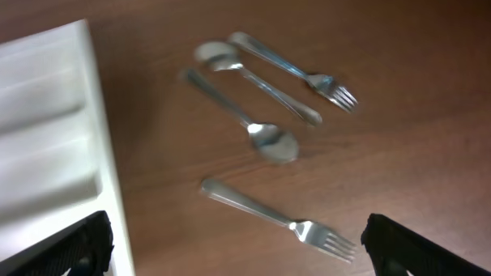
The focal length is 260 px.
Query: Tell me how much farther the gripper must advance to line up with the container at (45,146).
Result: That'd be 23 cm.
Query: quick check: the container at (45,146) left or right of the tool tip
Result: Should be left.
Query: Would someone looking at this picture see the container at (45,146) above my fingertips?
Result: Yes.
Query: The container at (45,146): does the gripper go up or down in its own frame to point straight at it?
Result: Shift down.
